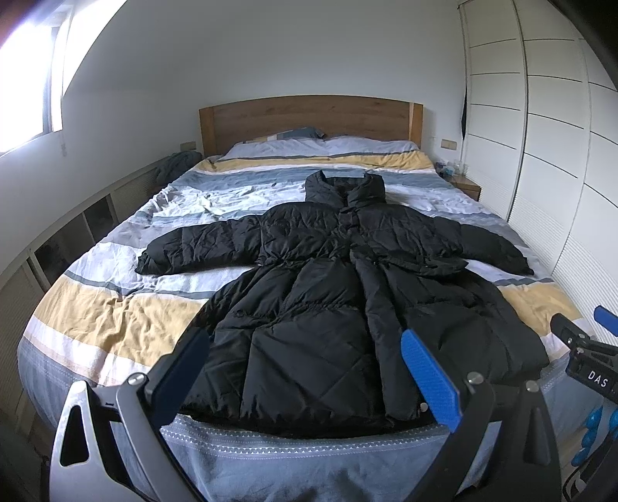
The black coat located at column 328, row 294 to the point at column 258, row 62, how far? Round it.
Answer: 79 inches.
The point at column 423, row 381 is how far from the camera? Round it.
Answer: 3 inches.
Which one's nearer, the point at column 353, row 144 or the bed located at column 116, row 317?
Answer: The bed located at column 116, row 317.
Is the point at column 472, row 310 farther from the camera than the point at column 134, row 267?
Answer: No.
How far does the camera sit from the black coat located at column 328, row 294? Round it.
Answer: 14 inches.
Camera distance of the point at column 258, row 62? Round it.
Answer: 55 inches.
